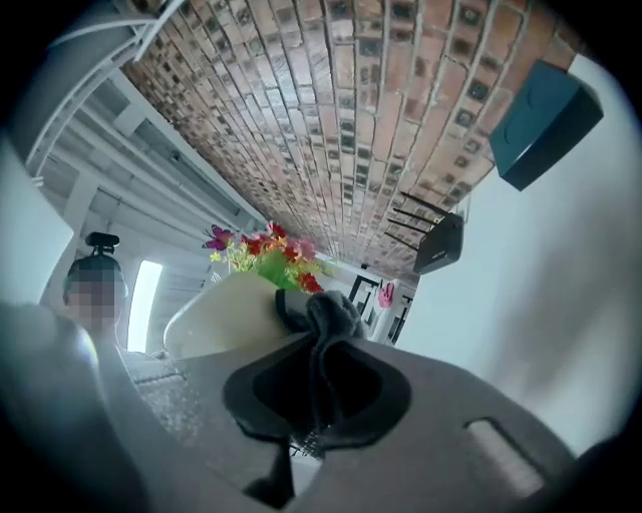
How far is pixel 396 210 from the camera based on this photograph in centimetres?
56.5

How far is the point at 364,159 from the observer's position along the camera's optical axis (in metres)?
0.481

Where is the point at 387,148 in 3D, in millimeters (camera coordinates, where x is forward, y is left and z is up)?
(397, -205, 349)

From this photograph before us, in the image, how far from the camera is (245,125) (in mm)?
489

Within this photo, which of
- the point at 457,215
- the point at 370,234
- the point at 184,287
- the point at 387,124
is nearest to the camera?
the point at 387,124

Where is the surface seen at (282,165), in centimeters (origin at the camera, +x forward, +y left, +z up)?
(70.1, 20.8, 48.4)

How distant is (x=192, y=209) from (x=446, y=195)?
5.929 feet

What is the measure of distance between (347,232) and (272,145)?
0.818 m

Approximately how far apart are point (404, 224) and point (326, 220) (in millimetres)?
649

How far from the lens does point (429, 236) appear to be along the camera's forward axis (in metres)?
0.523

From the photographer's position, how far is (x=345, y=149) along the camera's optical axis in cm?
47.2

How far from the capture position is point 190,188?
1.315 m

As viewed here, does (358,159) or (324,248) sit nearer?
(358,159)

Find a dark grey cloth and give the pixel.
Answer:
[324, 319]

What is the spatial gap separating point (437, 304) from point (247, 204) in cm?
187.0

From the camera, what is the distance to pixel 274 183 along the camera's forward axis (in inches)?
36.09

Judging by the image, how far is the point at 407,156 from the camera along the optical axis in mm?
388

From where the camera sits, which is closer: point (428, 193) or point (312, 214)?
point (428, 193)
